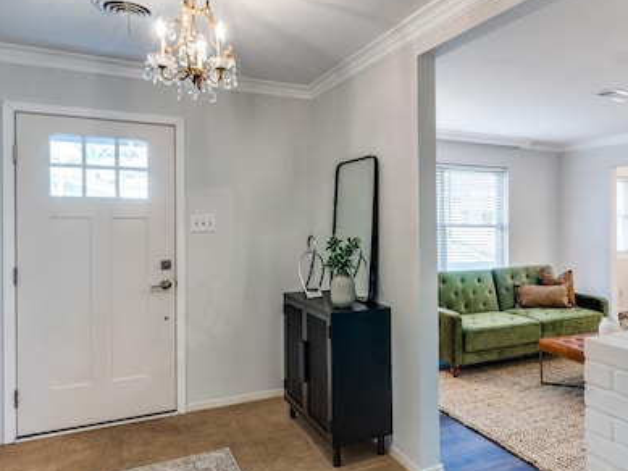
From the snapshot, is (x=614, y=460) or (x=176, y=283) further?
(x=176, y=283)

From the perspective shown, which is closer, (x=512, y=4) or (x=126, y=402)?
(x=512, y=4)

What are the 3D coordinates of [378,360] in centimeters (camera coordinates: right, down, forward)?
(39, 73, 293)

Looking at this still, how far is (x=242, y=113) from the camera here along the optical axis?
3913mm

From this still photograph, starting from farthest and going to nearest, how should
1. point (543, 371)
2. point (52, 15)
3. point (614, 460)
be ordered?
point (543, 371), point (52, 15), point (614, 460)

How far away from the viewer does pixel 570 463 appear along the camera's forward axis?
272 cm

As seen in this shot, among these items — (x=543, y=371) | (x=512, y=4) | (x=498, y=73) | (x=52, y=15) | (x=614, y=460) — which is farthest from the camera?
(x=543, y=371)

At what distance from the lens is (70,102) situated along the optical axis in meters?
3.54

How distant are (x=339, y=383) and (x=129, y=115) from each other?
7.60ft

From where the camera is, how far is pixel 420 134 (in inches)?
106

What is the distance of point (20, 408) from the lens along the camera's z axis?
3506 millimetres

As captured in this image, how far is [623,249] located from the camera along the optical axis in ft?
23.4

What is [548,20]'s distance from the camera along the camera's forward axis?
8.37 feet

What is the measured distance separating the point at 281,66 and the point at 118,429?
8.78ft

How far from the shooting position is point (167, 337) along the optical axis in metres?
3.78

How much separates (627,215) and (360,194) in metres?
5.89

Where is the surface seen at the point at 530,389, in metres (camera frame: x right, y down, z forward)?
(1.78, 1.27, 3.95)

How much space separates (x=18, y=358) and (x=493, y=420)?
3128 mm

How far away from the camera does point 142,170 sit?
3.69m

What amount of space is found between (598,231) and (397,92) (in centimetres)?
466

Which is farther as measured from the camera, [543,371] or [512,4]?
[543,371]

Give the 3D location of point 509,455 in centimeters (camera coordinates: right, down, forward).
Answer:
(117, 131, 290)

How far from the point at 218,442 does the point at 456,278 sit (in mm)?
2893
